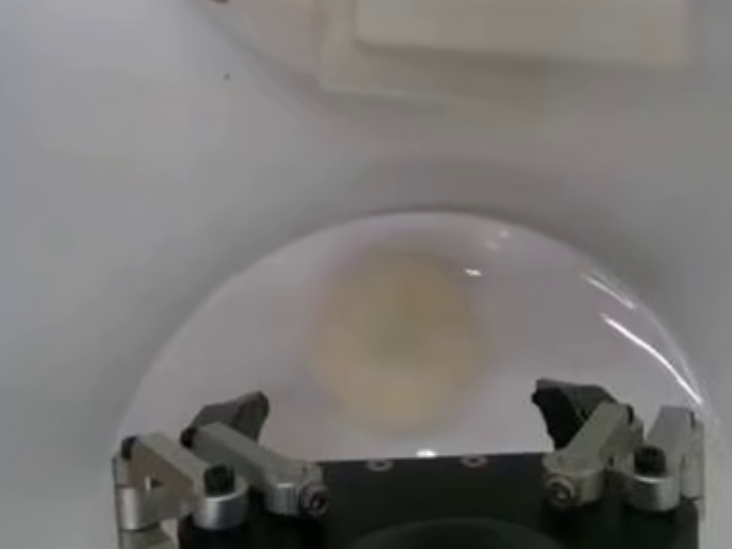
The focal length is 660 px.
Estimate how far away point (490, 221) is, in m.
0.339
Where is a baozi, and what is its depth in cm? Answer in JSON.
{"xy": [400, 335], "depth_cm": 33.0}
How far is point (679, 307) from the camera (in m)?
0.357
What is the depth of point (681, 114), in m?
0.365
